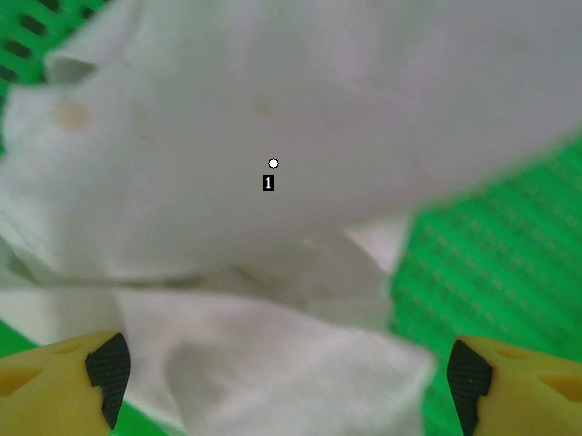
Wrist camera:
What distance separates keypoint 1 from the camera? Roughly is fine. Depth: 3 in.
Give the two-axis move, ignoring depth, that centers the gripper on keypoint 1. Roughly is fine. Shift 0 in left and 2 in up.
